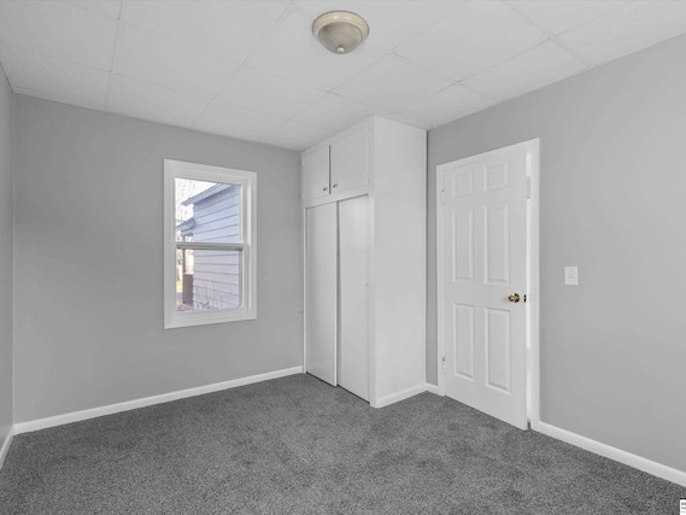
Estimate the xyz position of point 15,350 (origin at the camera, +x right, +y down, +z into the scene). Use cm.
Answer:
(-236, 67, 273)

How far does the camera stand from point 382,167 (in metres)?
3.15

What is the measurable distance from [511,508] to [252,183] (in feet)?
10.9

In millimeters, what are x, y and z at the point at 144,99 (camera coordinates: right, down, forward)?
(-1497, -1192, 2829)

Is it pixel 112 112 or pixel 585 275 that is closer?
pixel 585 275

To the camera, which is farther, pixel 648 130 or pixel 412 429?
pixel 412 429

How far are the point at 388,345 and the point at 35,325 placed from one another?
2.73 meters

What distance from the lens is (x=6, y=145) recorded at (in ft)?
8.28

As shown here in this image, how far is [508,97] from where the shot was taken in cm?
272

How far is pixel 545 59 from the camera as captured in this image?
222cm

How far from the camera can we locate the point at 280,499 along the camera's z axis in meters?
1.94

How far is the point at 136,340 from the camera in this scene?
3201 millimetres

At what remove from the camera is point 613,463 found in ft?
7.15

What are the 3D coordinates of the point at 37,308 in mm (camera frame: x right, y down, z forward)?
(-2263, 376, 2808)

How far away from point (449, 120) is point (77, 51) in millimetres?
2661

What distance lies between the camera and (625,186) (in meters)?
2.19

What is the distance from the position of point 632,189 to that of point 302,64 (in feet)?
7.02

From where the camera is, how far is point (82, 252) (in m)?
2.96

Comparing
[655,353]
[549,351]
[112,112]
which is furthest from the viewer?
[112,112]

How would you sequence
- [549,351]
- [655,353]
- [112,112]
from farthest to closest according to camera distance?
[112,112] → [549,351] → [655,353]

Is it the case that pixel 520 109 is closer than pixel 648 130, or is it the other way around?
pixel 648 130

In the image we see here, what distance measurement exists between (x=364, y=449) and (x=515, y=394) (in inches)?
47.5

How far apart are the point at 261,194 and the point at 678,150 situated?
10.7 feet
